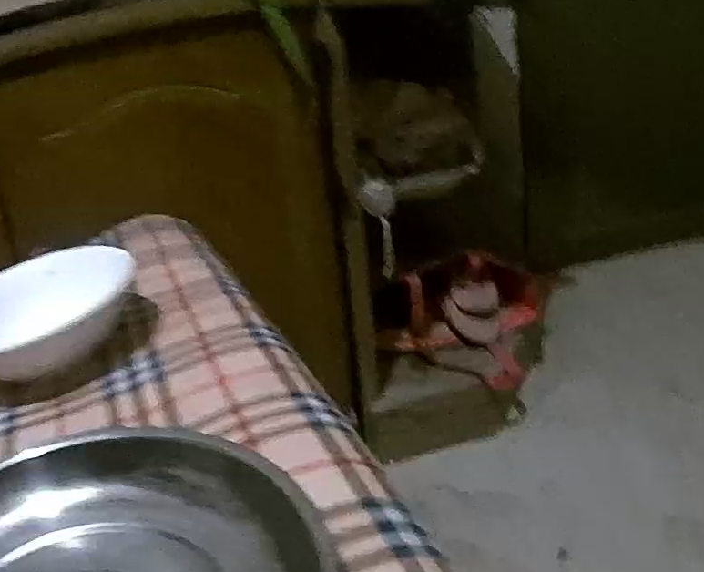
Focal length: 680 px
The estimated depth of the surface at <528, 269> from the camera is 1.6 metres.
The vector from the surface at <528, 269> to the surface at <20, 251> has a length of 1.2 metres.
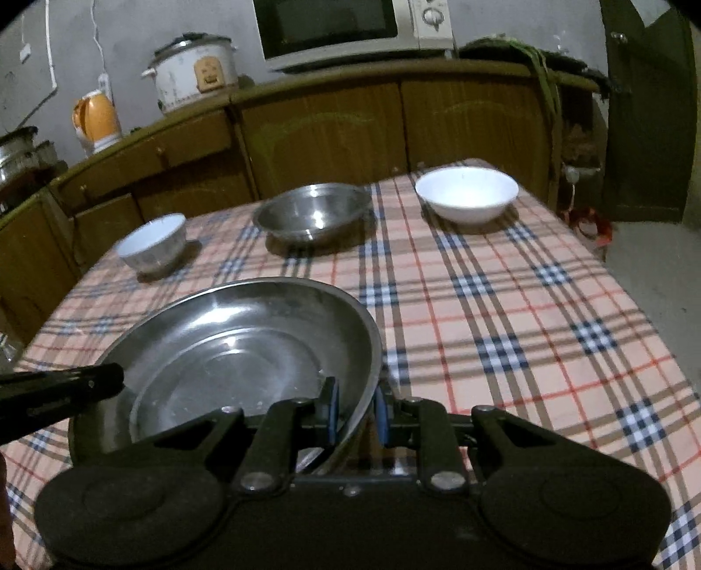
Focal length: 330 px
The estimated depth of the surface at <620, 287> from the camera is 0.3 metres.
The vector from the surface at <522, 194> to the surface at <592, 307> has a length of 0.3 metres.
